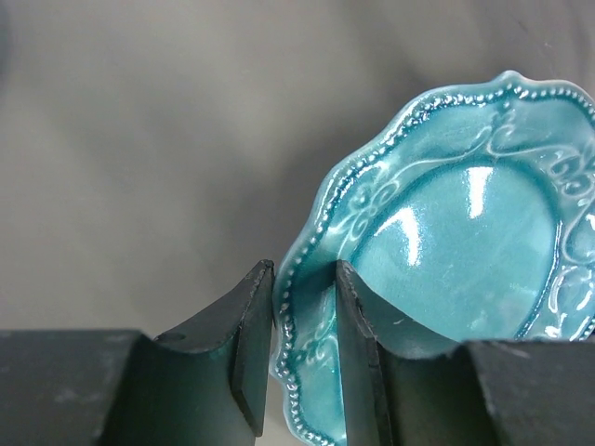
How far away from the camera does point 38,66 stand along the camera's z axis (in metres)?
0.154

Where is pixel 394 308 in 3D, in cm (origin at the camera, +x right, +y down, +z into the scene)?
(2.4, 2.2, 9.5)

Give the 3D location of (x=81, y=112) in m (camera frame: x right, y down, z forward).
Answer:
(-0.099, -0.049, 0.160)

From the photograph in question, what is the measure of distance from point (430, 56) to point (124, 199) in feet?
0.555

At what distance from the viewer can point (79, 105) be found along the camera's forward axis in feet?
0.524

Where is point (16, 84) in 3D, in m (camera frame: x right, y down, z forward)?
(-0.122, -0.060, 0.154)

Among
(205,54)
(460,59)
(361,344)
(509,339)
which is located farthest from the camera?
(460,59)

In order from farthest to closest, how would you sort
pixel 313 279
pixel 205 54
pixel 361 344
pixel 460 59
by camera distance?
pixel 460 59
pixel 205 54
pixel 313 279
pixel 361 344

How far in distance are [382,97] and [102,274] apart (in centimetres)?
16.5

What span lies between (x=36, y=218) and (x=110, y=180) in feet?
0.121

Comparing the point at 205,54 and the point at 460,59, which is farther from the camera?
the point at 460,59

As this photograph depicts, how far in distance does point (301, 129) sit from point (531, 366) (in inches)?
6.35

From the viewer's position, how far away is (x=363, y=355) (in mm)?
70

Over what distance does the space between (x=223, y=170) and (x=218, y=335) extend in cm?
11.5

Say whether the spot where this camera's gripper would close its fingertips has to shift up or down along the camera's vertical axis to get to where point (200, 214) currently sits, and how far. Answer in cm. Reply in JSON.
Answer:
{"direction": "up", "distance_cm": 2.4}

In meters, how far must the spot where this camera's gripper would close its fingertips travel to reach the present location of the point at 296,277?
0.010

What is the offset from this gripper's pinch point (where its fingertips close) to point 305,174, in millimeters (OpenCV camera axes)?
(1, -44, 36)

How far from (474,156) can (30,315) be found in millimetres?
219

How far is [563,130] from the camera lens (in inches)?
6.34

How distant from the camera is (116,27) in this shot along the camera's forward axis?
0.516 feet

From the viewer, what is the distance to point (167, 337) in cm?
7.4

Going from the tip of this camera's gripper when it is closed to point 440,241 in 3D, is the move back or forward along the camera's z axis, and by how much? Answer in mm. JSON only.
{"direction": "forward", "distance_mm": 19}

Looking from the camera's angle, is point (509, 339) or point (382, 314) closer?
point (509, 339)

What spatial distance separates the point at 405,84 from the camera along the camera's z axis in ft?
0.613

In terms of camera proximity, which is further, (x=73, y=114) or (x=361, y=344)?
(x=73, y=114)

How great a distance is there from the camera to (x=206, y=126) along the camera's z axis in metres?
0.172

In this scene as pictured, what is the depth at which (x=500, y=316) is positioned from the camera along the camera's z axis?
0.182 m
